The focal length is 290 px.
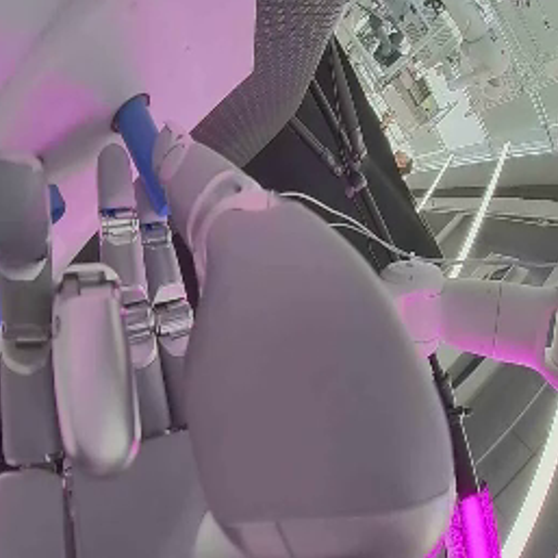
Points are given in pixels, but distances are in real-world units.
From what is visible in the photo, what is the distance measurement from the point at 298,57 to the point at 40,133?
256 millimetres

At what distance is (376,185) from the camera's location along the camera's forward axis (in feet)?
4.57

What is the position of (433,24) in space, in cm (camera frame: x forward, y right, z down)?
(259.7, 183.7, -218.4)

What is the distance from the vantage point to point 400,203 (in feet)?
4.72

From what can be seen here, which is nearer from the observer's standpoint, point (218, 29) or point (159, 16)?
point (159, 16)

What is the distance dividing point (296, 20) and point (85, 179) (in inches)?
6.78

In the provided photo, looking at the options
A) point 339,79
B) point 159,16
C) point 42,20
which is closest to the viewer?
point 42,20

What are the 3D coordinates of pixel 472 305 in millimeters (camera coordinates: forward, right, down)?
(395, 290, 35)

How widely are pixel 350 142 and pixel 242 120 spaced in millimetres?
401

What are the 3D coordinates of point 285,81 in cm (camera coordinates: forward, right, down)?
(30.1, 1.3, -17.7)

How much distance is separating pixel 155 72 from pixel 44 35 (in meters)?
0.07

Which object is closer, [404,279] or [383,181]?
[404,279]

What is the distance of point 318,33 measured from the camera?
0.24 meters

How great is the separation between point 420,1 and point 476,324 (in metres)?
3.47

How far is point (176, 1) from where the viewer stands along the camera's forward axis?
85 mm

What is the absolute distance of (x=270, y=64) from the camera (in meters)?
0.22

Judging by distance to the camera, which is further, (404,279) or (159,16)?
(404,279)

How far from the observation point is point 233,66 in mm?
172

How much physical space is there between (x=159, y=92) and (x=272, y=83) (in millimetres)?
182

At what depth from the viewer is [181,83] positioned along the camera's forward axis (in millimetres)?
135

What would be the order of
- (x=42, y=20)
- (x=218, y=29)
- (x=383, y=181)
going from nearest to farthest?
(x=42, y=20), (x=218, y=29), (x=383, y=181)

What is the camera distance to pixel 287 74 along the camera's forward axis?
285mm

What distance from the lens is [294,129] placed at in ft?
2.08
